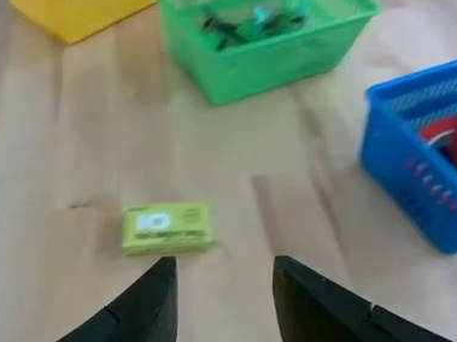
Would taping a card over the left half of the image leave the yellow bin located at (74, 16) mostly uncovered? No.
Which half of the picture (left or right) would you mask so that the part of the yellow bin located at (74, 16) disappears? Left.
